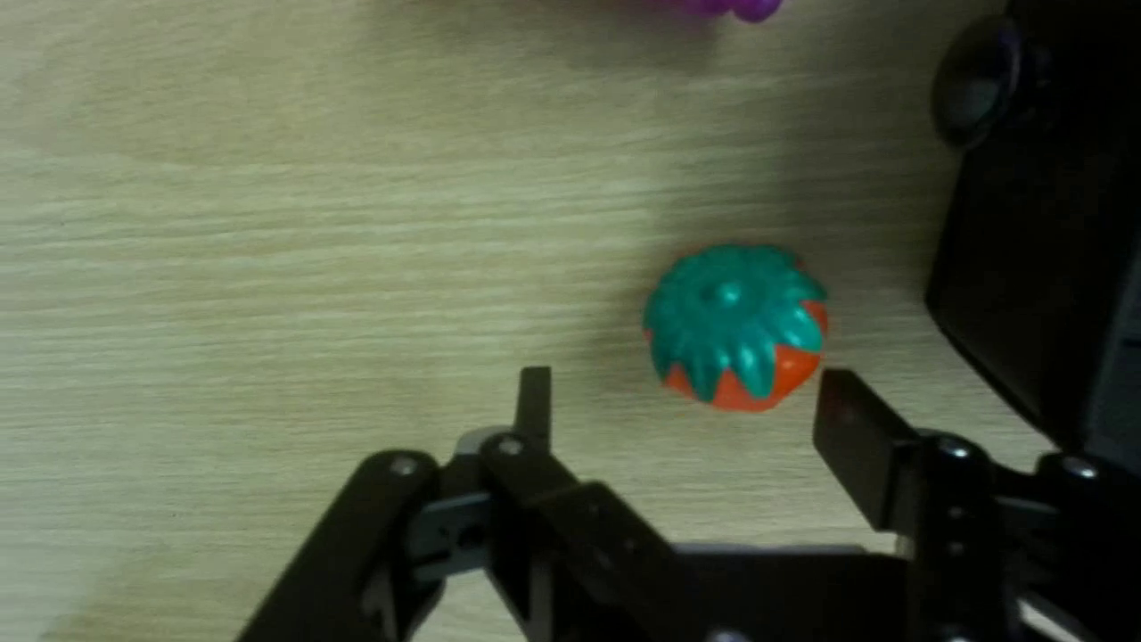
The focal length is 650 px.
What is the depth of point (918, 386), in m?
0.201
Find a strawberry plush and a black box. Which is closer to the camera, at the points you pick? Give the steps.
Strawberry plush: pixel (736, 326), depth ≈ 16.5 cm
Black box: pixel (1015, 294), depth ≈ 12.7 cm
Depths: 12.7 < 16.5
Closer to the camera: black box
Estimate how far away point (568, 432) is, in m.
0.225
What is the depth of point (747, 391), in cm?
16.8
